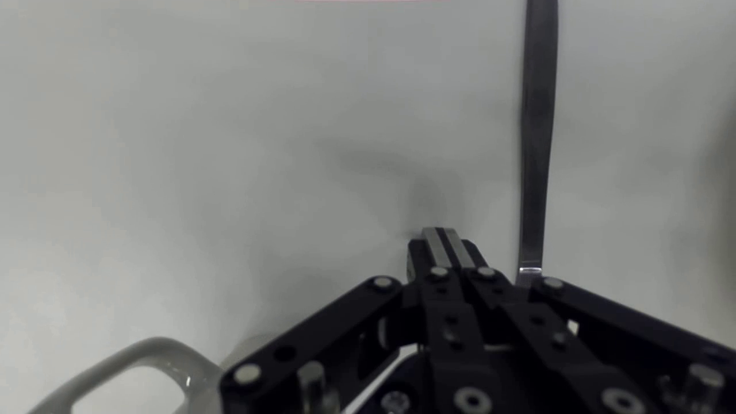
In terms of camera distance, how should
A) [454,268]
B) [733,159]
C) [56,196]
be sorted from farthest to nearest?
1. [56,196]
2. [733,159]
3. [454,268]

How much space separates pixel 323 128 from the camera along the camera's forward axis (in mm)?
162

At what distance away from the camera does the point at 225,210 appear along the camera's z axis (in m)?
0.174

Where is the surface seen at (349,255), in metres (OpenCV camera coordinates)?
(-0.006, 0.022, 0.175)

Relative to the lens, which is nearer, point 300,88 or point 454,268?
point 454,268

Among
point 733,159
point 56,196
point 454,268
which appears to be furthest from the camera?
point 56,196

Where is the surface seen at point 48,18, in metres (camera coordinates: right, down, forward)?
(-0.126, -0.076, 0.159)

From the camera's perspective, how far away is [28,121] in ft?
0.557

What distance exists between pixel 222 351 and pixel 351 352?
116 mm

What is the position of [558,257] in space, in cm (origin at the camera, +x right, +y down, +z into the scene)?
(8.4, 2.2, 16.9)

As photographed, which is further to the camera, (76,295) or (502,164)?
(76,295)

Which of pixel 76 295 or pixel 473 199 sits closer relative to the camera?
pixel 473 199

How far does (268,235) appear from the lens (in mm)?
175

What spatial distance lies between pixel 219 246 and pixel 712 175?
20.7 centimetres

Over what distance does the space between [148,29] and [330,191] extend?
97 mm

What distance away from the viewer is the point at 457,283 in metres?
0.117

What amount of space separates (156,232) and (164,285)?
0.026m

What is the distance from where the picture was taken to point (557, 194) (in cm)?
16.2

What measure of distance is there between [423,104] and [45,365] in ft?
0.741

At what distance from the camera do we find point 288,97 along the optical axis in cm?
16.0

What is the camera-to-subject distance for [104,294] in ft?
0.618

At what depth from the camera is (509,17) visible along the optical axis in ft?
0.484

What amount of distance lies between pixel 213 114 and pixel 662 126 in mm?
179
